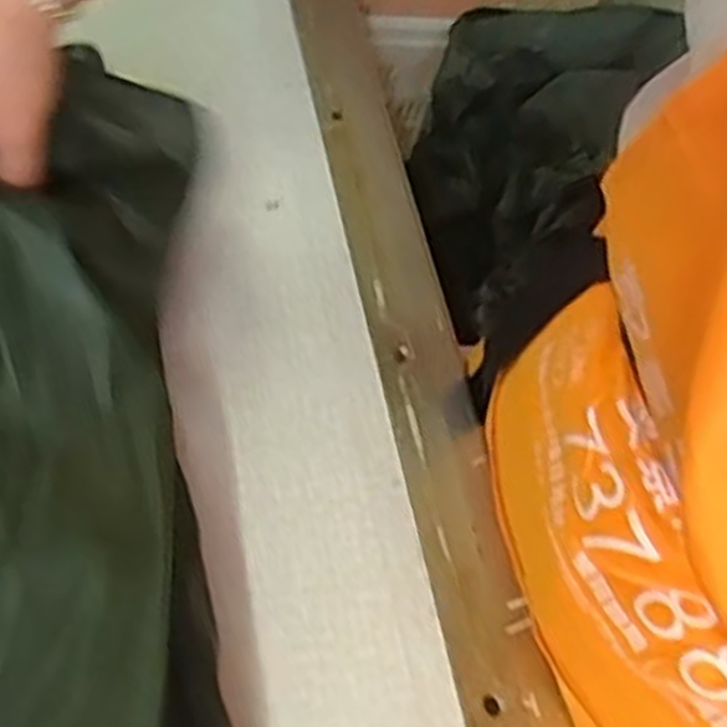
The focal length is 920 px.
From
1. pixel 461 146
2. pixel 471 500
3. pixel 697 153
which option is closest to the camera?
pixel 697 153

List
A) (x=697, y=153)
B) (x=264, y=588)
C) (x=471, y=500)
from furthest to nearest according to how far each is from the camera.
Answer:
(x=471, y=500)
(x=264, y=588)
(x=697, y=153)

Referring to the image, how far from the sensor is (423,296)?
1.813ft

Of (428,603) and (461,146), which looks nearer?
(428,603)

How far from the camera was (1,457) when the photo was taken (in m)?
0.34

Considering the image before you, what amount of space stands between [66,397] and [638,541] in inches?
8.93

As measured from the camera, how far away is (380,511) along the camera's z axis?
48.1 centimetres

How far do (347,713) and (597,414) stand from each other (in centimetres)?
17.2

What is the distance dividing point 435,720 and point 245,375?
0.18 m

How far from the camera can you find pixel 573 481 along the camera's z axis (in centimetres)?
40.1

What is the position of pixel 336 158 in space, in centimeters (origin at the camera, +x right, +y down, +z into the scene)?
(-1.8, -13.4, 59.5)

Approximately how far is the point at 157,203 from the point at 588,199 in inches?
35.28

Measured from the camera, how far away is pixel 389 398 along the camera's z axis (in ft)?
1.68

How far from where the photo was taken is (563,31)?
52.94 inches

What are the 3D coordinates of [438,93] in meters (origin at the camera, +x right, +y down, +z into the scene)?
(0.103, -0.385, 1.310)

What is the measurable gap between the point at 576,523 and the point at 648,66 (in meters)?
1.11

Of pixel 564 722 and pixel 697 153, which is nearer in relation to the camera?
pixel 697 153

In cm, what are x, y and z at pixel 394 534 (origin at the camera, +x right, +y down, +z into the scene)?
(1.2, 8.3, 47.6)

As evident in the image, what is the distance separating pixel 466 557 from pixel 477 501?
0.098 ft

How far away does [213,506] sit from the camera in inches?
18.26

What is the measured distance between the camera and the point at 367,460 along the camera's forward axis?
1.617 feet

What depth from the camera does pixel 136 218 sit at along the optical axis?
0.43m
